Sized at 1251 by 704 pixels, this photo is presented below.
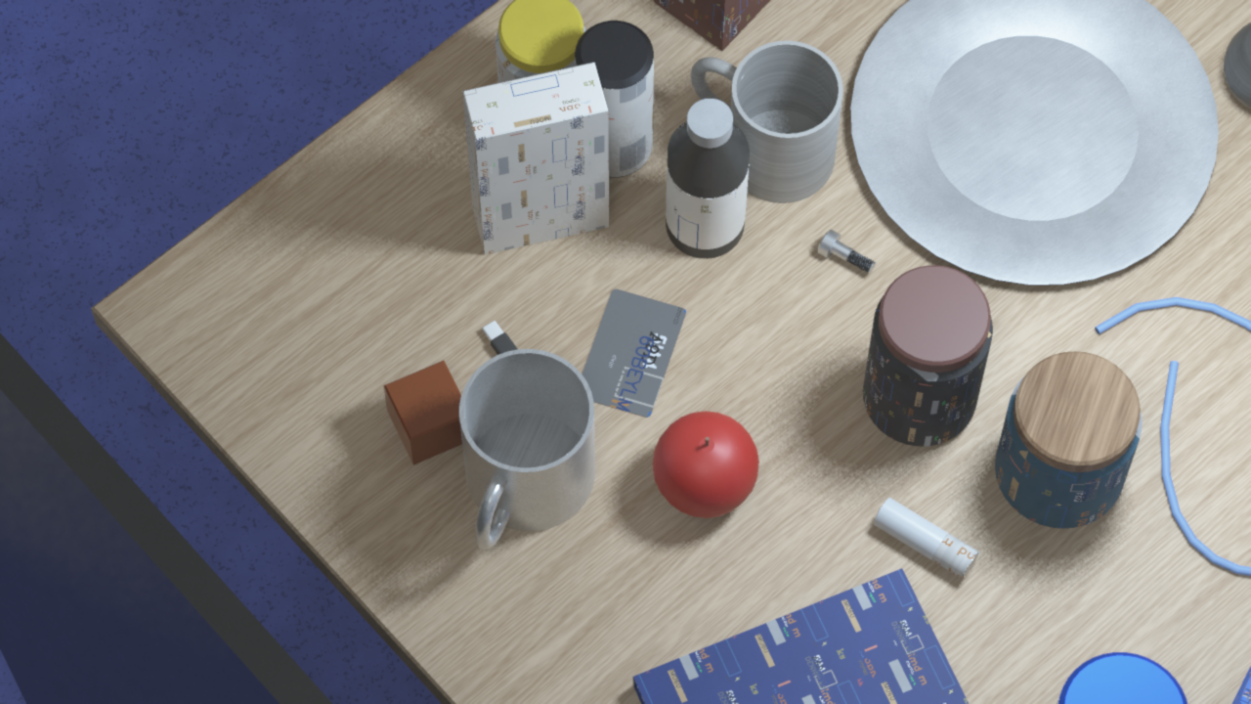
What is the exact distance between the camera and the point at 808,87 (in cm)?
237.3

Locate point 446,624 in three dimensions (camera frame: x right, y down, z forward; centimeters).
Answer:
(-11.8, 18.0, 225.3)

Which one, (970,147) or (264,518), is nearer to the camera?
(970,147)

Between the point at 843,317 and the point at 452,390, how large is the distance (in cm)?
28.0

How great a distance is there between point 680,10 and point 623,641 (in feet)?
1.55

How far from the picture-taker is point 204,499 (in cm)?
300.4

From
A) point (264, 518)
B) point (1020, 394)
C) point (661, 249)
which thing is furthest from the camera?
point (264, 518)

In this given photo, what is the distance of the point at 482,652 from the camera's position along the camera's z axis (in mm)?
2244

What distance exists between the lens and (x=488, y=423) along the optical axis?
7.541 ft

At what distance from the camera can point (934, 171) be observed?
2389 millimetres

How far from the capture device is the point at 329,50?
319.6cm

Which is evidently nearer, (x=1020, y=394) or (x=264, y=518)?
(x=1020, y=394)

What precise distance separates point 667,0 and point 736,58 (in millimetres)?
64

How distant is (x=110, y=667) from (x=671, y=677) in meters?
0.36

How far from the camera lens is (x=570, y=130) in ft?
7.34

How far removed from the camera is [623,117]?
7.585ft

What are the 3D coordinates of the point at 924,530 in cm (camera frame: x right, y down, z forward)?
(19.8, 11.8, 225.8)
